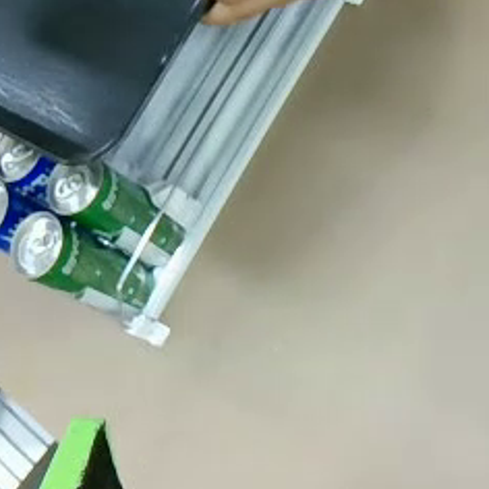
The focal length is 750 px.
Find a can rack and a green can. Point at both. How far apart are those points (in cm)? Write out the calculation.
Can rack: at (199, 127), depth ≈ 69.7 cm
Green can: at (56, 251), depth ≈ 52.7 cm
Offset in the image plane ≈ 12.9 cm
Depth offset = 69.7 - 52.7 = 17.0 cm
Straight-line distance = sqrt(offset in the image plane^2 + depth offset^2) = sqrt(12.9^2 + 17.0^2) = 21.3 cm
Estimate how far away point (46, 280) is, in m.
0.534
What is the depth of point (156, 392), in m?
0.617
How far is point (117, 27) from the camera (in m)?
0.504
